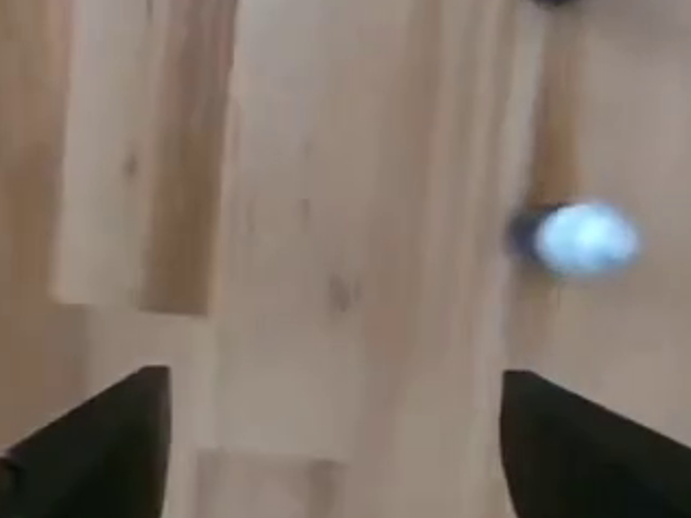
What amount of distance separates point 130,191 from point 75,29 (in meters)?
0.046

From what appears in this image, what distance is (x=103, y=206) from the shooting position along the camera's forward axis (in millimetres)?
192

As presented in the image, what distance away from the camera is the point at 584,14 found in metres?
0.209

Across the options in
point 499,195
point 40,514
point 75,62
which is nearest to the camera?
point 40,514

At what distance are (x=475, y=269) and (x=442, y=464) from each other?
5.9 centimetres

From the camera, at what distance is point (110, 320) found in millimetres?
195

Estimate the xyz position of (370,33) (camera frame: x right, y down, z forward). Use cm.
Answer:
(0.6, -6.2, 20.0)

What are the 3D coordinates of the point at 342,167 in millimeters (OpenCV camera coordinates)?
(-1, -26, 202)

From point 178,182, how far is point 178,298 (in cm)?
3.3

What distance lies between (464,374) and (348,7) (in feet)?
0.361

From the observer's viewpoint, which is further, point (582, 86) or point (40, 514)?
point (582, 86)

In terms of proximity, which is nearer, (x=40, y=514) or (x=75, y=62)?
(x=40, y=514)

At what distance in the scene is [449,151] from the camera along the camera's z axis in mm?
206

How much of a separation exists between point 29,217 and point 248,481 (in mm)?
98

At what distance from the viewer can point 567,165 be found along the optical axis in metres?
0.212

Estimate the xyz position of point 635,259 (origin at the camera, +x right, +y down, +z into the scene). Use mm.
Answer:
(85, 0, 217)

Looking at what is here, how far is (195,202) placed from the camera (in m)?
0.196

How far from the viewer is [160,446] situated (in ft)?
0.319

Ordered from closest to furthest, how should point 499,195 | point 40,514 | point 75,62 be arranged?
point 40,514, point 75,62, point 499,195

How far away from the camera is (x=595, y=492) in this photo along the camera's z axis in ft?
0.258

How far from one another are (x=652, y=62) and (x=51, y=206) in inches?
6.92

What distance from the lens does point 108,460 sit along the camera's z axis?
77 millimetres

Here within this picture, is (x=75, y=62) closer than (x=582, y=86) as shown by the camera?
Yes
